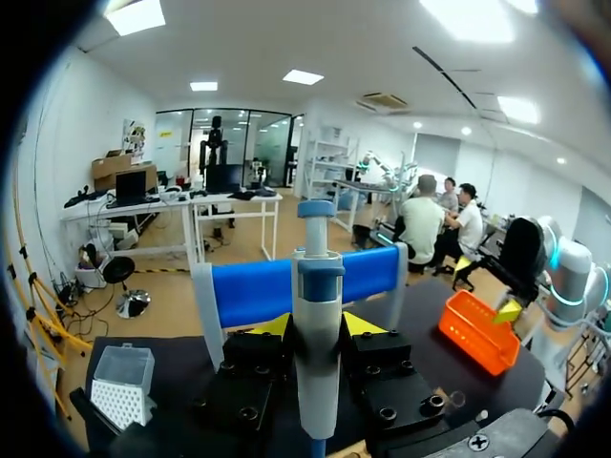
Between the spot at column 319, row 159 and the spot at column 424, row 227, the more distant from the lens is the spot at column 319, row 159.
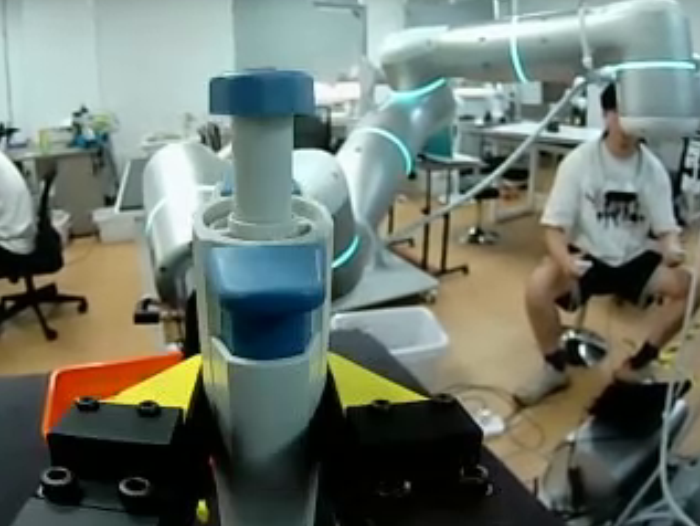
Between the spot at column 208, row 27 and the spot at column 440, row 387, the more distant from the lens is the spot at column 208, row 27.
